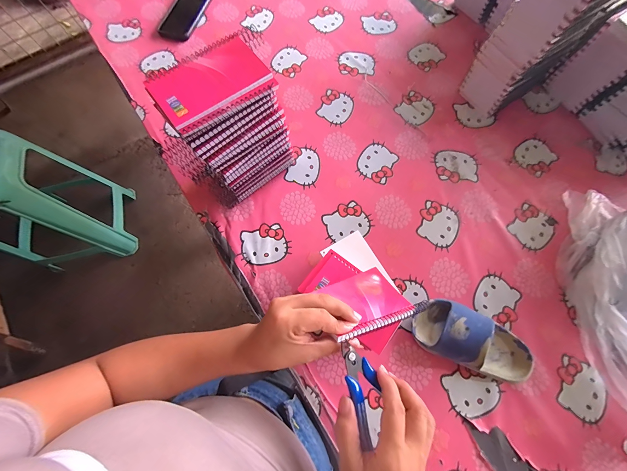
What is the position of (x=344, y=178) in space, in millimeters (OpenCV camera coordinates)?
(59, -111, 522)

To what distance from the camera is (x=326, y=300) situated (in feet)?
0.90

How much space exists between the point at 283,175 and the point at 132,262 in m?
1.23

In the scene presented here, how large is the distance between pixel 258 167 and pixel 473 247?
400mm

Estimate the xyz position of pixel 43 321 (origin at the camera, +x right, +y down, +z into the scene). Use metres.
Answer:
(-1.226, 0.389, 1.233)

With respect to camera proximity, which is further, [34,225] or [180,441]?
[34,225]

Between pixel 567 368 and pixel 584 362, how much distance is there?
2.8 centimetres

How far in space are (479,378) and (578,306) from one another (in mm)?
199

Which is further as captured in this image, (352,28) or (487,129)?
(352,28)

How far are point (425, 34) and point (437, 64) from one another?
95 millimetres

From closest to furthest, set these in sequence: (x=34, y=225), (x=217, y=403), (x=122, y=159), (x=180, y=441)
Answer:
(x=180, y=441), (x=217, y=403), (x=34, y=225), (x=122, y=159)

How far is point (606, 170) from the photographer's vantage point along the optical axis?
527mm

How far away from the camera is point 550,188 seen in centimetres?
51.8

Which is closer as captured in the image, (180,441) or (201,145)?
(180,441)

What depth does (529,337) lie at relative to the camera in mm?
430

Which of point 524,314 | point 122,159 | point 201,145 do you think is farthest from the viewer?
point 122,159

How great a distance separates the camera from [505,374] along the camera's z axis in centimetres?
40.1

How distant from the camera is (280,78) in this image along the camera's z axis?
599mm

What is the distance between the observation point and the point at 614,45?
1.525ft

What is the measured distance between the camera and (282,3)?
2.230 feet

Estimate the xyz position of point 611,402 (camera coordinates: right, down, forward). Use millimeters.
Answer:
(444, 249, 402)

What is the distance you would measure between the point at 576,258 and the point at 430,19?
0.62 meters

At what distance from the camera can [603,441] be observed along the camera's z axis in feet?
1.27
